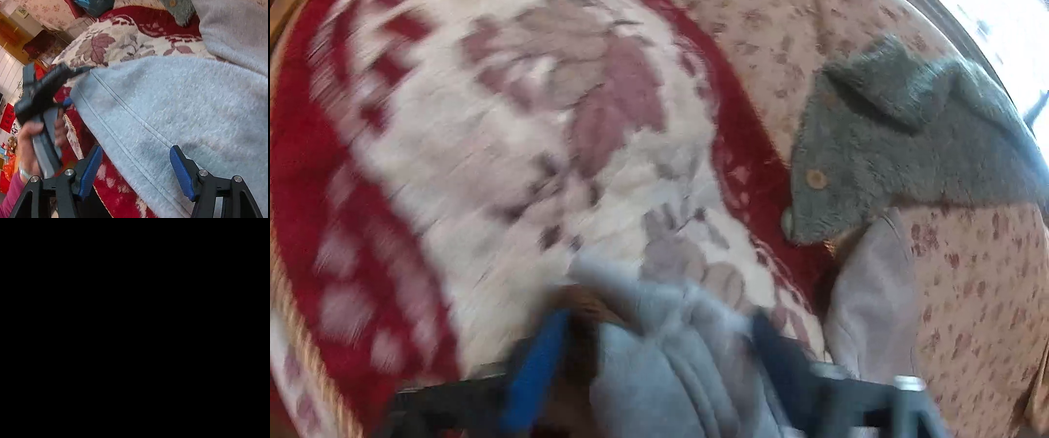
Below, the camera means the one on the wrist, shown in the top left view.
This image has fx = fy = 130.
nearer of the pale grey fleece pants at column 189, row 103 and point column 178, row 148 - point column 178, row 148
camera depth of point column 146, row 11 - 38.2 centimetres
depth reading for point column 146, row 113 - 17.5 centimetres
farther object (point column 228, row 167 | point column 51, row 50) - point column 51, row 50
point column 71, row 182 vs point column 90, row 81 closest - point column 71, row 182
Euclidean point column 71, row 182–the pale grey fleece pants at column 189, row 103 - 14.8 centimetres
